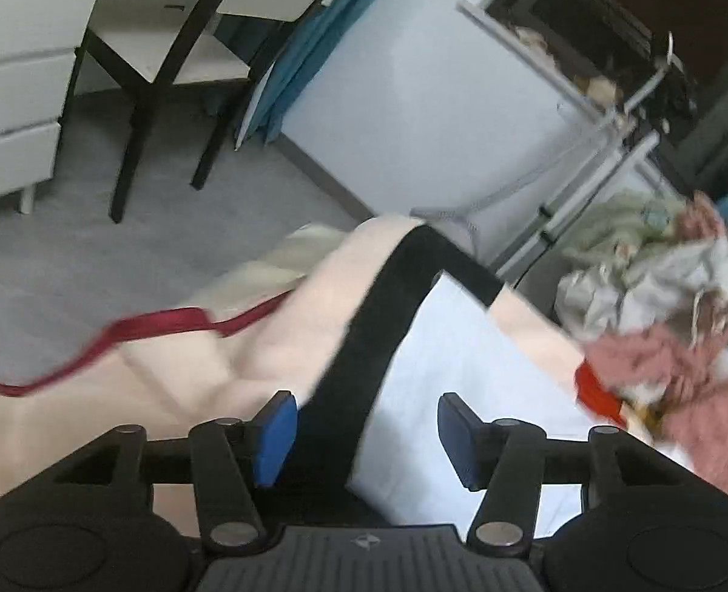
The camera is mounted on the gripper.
larger camera distance point (485,122) or point (36,125): Point (485,122).
estimated 3D distance, point (485,122) to point (36,125): 121 centimeters.
point (429,183) depth from viewpoint: 144 centimeters.
dist point (701,424) to point (614,270): 43 centimeters.
farther target (point (701,424), point (631,401)): Point (631,401).
point (614,270) camera depth: 98 centimeters.
distance from camera to point (422,155): 141 centimeters.
